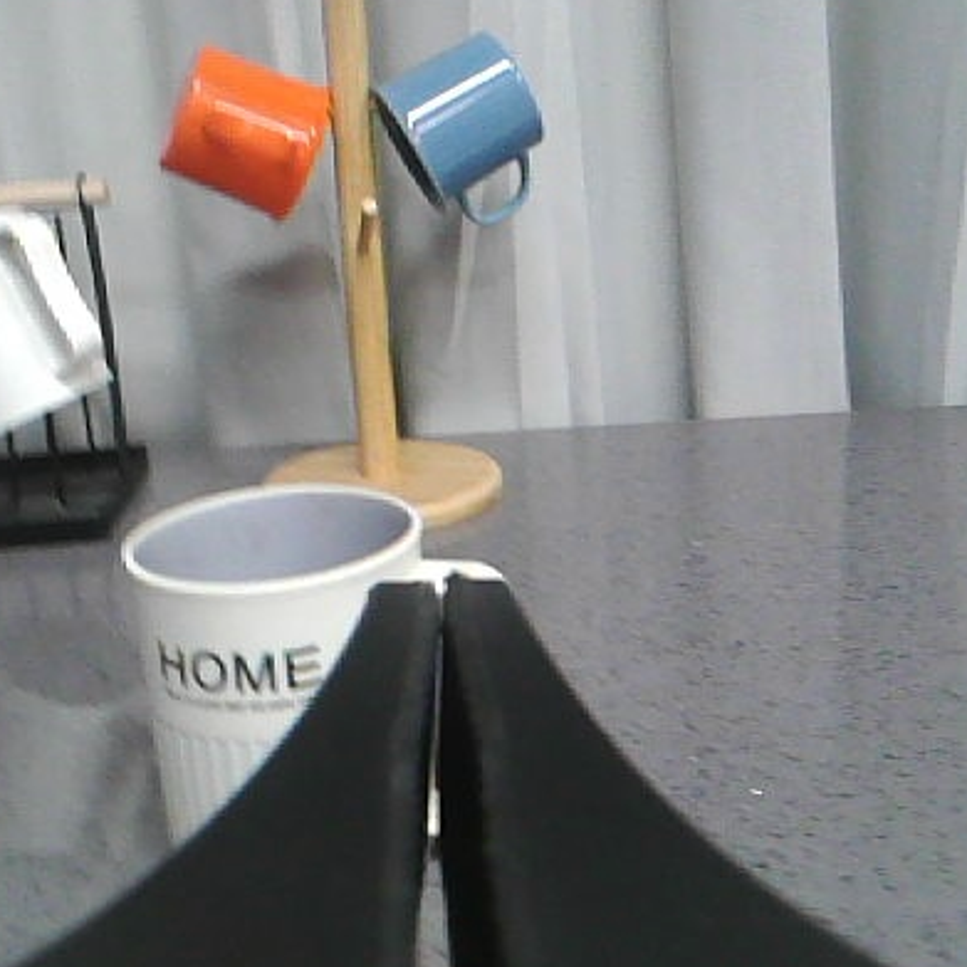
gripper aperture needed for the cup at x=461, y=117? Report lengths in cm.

7.1 centimetres

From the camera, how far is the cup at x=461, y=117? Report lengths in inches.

23.7 inches

